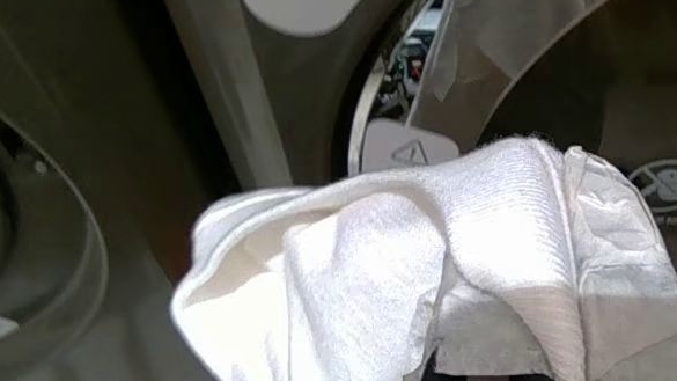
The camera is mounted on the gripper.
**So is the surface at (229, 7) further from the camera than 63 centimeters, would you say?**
no

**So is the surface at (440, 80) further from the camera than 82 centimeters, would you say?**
no

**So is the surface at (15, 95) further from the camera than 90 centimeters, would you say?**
no

